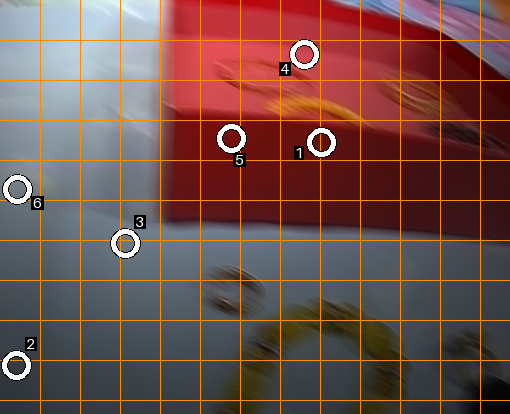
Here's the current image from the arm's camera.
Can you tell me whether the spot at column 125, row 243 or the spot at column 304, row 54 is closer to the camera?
the spot at column 125, row 243

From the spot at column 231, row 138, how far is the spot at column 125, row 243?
56 millimetres

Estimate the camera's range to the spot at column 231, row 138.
163 millimetres

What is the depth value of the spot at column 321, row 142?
169 millimetres

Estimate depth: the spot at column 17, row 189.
191 millimetres

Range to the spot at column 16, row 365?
124 millimetres

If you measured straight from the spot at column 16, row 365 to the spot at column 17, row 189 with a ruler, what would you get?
93 millimetres

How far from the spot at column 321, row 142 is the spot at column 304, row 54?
235 millimetres

